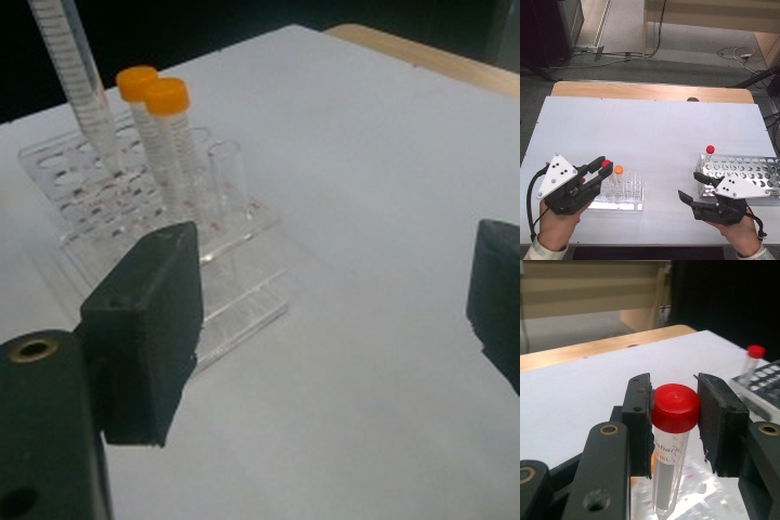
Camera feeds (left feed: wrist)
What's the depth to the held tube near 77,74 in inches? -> 8.4 inches.
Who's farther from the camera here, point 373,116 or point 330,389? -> Point 373,116.
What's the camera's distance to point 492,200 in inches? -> 13.2 inches.
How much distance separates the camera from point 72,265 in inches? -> 12.9 inches.
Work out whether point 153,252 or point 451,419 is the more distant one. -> Point 451,419.
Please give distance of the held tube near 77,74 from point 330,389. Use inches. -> 7.4 inches.
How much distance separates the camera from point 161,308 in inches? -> 3.1 inches.
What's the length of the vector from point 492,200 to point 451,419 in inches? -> 7.3 inches.
